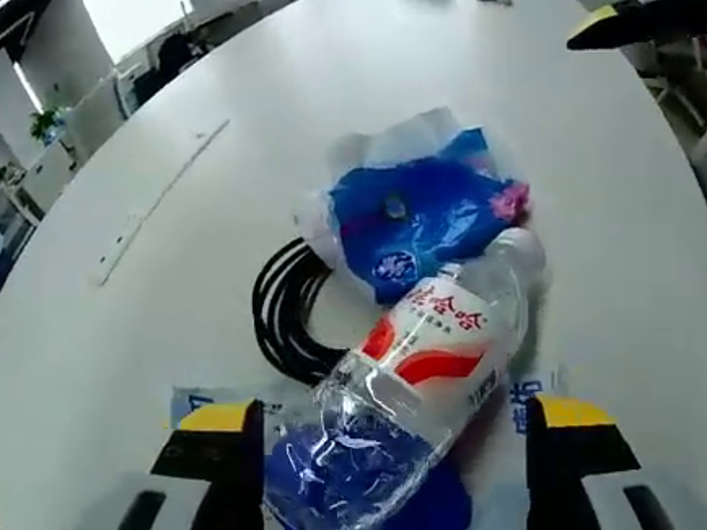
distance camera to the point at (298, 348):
0.186 metres
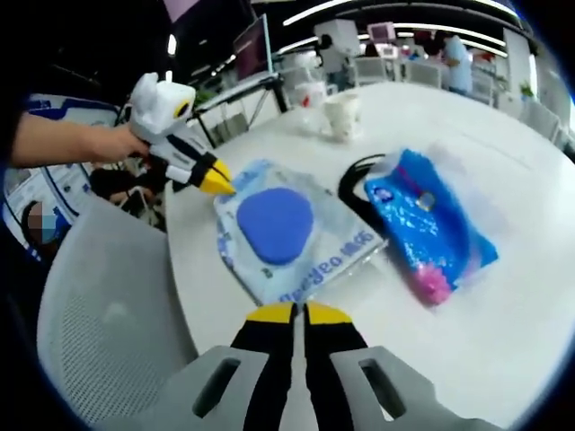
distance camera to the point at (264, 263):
0.172 metres
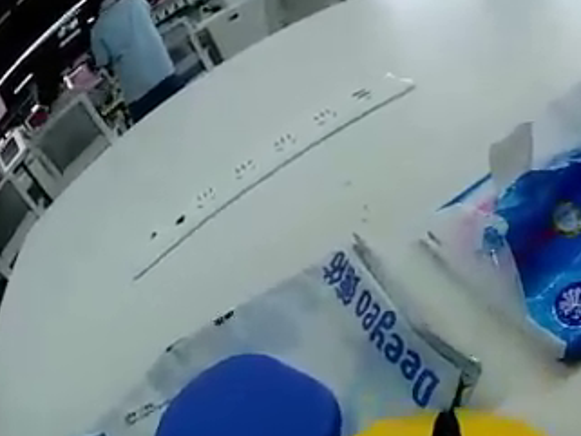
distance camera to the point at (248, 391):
0.158 metres
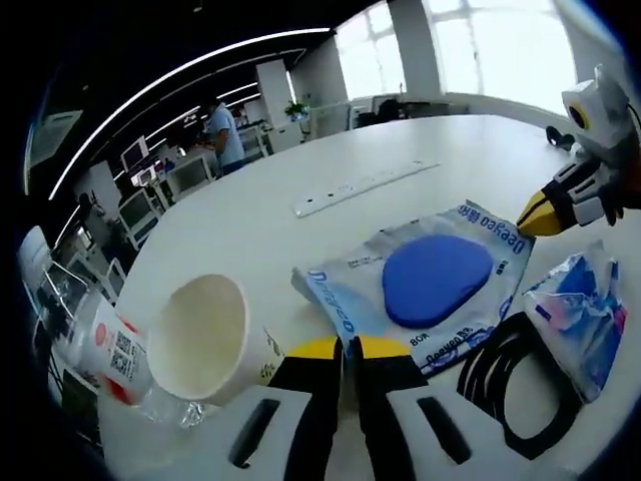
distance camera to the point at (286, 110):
2.924 metres
